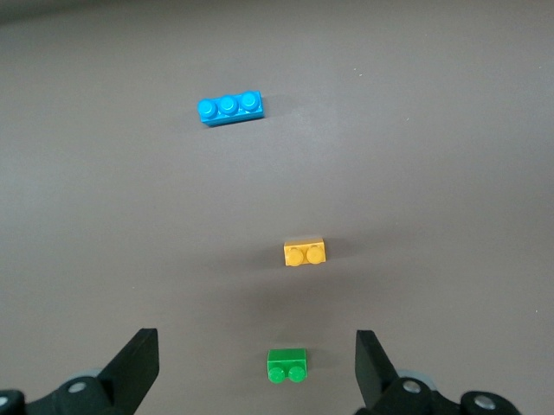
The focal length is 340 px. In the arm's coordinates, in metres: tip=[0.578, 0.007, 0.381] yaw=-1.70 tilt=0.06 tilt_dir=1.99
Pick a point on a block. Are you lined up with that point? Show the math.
Block: at (229, 108)
Where the gripper would land: (285, 220)
Gap right in the picture ≈ -0.077 m
Gap up in the picture ≈ 0.175 m
Picture right, in the arm's axes = (cos(yaw), sin(yaw)) = (cos(-1.70), sin(-1.70)) = (-0.129, -0.992)
Picture up, in the arm's axes = (-sin(yaw), cos(yaw)) = (0.992, -0.129)
Move = gap right × picture right + gap up × picture up = -0.077 × (-0.129, -0.992) + 0.175 × (0.992, -0.129) = (0.184, 0.054) m
Goal = tip + move = (0.578, 0.007) + (0.184, 0.054) = (0.762, 0.061) m
Length of the move = √(0.184² + 0.054²) = 0.192 m
Lined up (within 0.02 m)? 0.192 ≥ 0.02, so no
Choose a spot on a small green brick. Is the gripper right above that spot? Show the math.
Small green brick: at (286, 362)
Where the gripper would land: (285, 220)
Gap right in the picture ≈ -0.003 m
Gap up in the picture ≈ -0.224 m
Picture right, in the arm's axes = (cos(yaw), sin(yaw)) = (cos(-1.70), sin(-1.70)) = (-0.129, -0.992)
Picture up, in the arm's axes = (-sin(yaw), cos(yaw)) = (0.992, -0.129)
Move = gap right × picture right + gap up × picture up = -0.003 × (-0.129, -0.992) + (-0.224) × (0.992, -0.129) = (-0.222, 0.032) m
Goal = tip + move = (0.578, 0.007) + (-0.222, 0.032) = (0.356, 0.039) m
Length of the move = √((-0.222)² + 0.032²) = 0.224 m
Lined up (within 0.02 m)? 0.224 ≥ 0.02, so no
